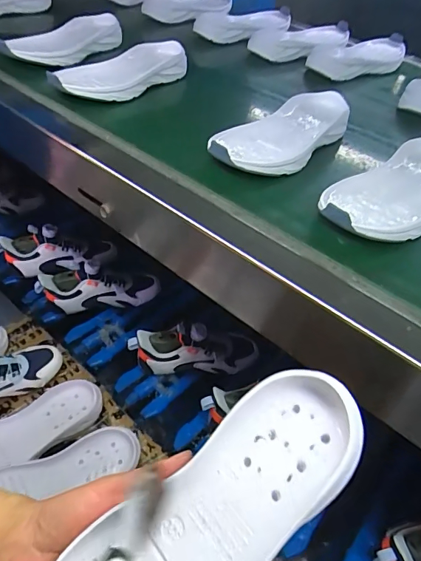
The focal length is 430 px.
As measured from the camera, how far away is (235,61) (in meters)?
0.794

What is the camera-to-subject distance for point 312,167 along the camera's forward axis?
1.671 ft

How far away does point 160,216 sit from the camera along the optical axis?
29.58 inches

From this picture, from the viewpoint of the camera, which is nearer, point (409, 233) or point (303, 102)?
point (409, 233)

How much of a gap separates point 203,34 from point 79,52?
9.67 inches

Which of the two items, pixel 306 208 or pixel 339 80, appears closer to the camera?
pixel 306 208

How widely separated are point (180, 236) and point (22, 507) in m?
0.534

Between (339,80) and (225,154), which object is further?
(339,80)

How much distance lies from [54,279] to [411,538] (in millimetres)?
665

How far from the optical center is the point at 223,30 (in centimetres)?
75.7

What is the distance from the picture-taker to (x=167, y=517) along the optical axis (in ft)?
0.882

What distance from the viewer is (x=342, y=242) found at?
40.1cm

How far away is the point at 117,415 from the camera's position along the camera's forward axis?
0.652m

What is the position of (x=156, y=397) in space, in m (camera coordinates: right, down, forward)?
(-0.091, 0.195, 0.722)

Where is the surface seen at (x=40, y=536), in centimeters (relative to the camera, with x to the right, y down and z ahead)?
(-10.6, 15.9, 26.9)

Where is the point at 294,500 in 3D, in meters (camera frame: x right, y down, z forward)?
(0.049, 0.130, 0.256)

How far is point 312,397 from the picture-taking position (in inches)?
11.05

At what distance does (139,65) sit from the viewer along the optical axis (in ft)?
1.996

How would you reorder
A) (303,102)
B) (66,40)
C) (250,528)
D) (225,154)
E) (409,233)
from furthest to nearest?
1. (66,40)
2. (303,102)
3. (225,154)
4. (409,233)
5. (250,528)

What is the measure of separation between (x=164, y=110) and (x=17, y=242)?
402 millimetres

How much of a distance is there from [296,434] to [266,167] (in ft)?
0.919

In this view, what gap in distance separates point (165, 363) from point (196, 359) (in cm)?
5.0

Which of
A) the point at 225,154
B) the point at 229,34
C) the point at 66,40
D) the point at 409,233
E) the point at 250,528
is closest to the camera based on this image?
the point at 250,528
